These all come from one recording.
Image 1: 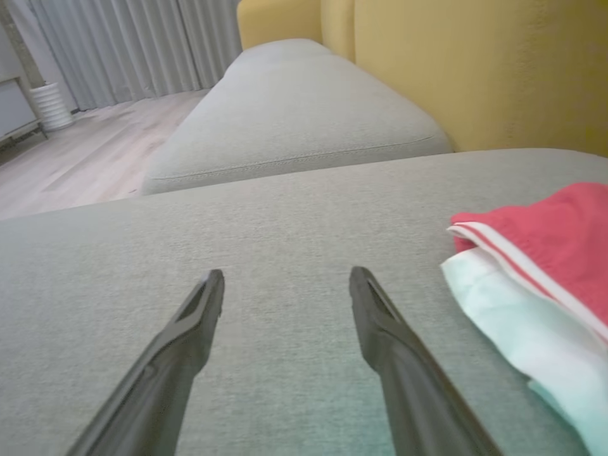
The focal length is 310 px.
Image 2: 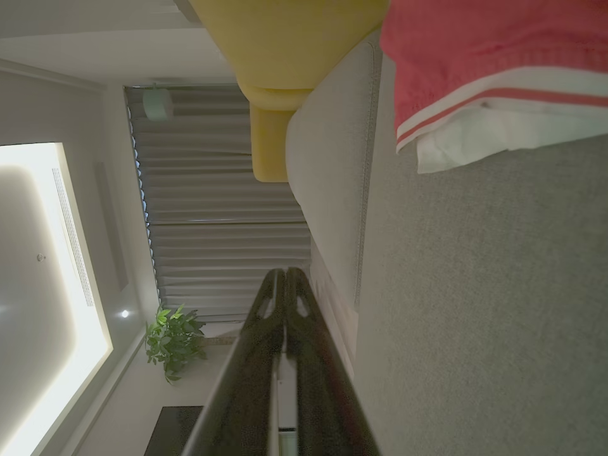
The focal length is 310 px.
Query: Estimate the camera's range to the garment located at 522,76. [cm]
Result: About 11.9 centimeters
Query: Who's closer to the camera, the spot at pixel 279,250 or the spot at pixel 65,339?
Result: The spot at pixel 65,339
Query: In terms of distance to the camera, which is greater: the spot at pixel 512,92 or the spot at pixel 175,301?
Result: The spot at pixel 175,301
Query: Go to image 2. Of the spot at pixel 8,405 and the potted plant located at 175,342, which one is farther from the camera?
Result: The potted plant located at 175,342
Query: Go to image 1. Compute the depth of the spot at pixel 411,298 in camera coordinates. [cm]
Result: About 17.9 centimeters
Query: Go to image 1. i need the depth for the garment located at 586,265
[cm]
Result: About 14.1 centimeters
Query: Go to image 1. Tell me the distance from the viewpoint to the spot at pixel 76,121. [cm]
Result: About 294.3 centimeters
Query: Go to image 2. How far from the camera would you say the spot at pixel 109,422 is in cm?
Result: About 262.1 centimeters
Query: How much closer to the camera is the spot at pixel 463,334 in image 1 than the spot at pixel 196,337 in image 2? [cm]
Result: 327.9 centimeters
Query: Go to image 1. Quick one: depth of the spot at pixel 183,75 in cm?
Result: About 326.2 centimeters
